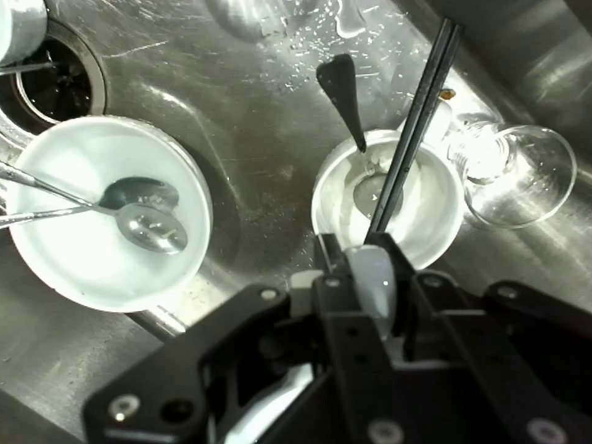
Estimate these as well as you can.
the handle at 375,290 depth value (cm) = 13.8
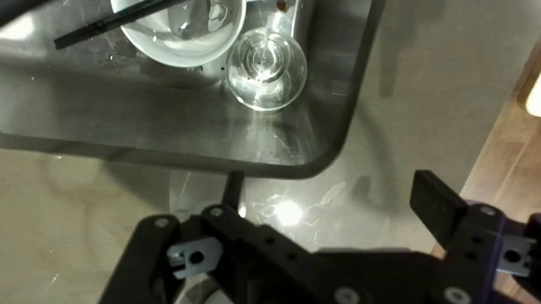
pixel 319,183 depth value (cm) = 21.6
